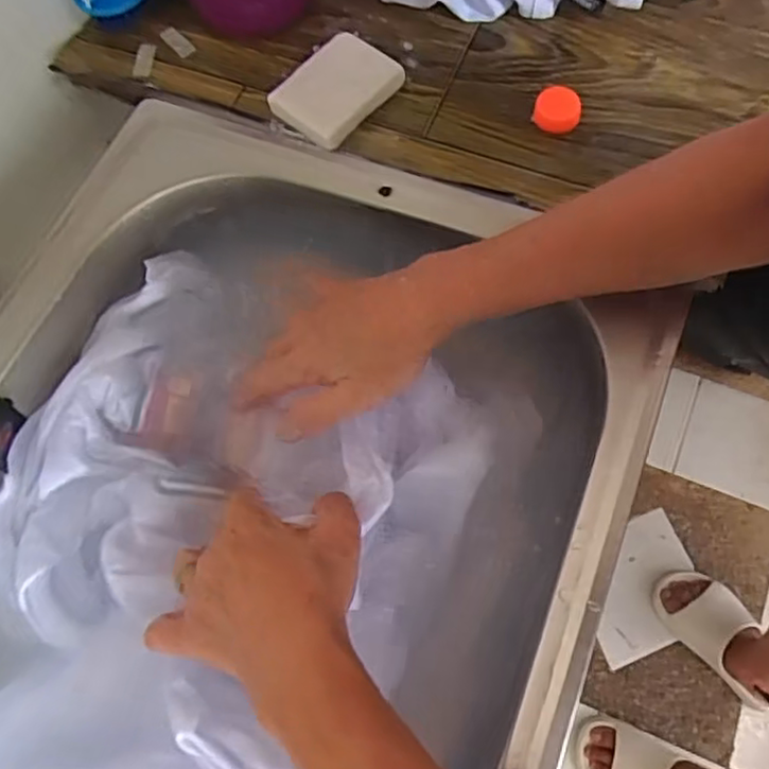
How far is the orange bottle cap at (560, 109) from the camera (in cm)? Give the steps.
Endpoints: (532, 109), (582, 109)
Physical size ≈ 3.4 cm
Apparent size = 582 - 532 = 50 px
Focal length ≈ 690 px
Depth = focal length × physical size / apparent size = 690 × 3.4 / 50 = 46.9 cm
